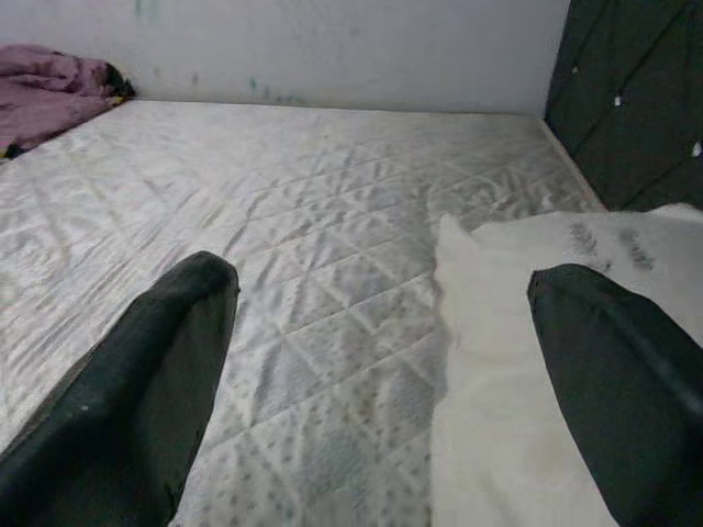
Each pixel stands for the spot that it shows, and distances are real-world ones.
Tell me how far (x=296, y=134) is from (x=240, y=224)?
44.4cm

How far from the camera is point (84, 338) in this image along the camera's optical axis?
1.860 feet

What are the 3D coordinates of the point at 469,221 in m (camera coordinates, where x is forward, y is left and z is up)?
(0.799, -0.213, 0.064)

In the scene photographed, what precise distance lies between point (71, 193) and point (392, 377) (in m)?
0.758

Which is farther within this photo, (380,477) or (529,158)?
(529,158)

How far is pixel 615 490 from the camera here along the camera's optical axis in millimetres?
75

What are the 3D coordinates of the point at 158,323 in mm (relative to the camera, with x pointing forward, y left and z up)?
(68, 29, -10)

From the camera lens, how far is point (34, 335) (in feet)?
1.883

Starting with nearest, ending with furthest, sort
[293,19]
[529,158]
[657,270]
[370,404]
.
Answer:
[657,270]
[370,404]
[529,158]
[293,19]

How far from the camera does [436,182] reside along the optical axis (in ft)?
3.013

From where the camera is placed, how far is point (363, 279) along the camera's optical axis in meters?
0.664

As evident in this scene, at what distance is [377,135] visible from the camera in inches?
44.61

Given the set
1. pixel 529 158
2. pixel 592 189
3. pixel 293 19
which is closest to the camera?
pixel 592 189

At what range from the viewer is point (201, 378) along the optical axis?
0.080 m

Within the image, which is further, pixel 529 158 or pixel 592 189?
pixel 529 158

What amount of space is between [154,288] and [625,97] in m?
0.915

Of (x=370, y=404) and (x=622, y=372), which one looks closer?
(x=622, y=372)

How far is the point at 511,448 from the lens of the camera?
0.309 meters

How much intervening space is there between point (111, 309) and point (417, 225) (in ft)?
1.616

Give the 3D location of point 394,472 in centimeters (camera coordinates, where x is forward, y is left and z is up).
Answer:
(42.6, -4.3, -20.5)

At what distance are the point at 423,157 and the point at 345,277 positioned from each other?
0.469 m

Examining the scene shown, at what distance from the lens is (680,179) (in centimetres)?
61.4

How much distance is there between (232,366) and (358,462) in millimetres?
190
